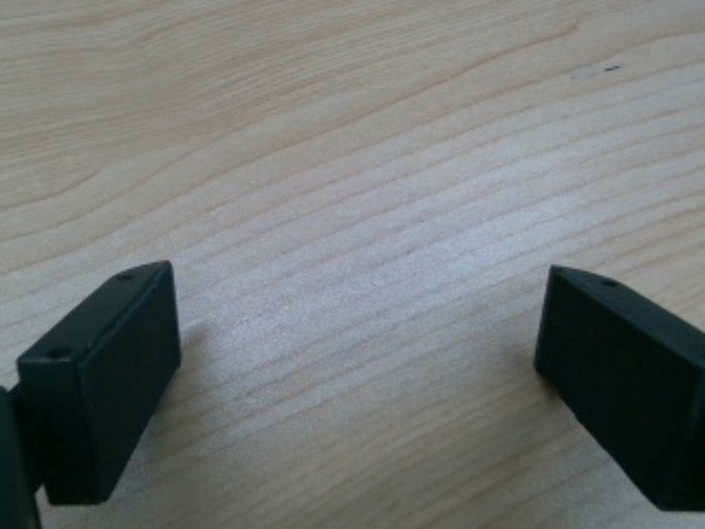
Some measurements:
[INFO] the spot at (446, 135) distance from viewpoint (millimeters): 139
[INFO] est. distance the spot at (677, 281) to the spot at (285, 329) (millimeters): 96
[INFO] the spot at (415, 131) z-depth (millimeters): 139
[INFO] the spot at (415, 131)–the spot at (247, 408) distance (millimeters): 88
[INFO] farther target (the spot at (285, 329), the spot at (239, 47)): spot at (239, 47)
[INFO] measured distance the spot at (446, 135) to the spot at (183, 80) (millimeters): 80
